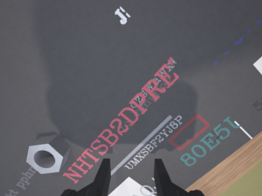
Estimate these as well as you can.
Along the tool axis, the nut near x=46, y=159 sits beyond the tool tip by 0.020 metres.
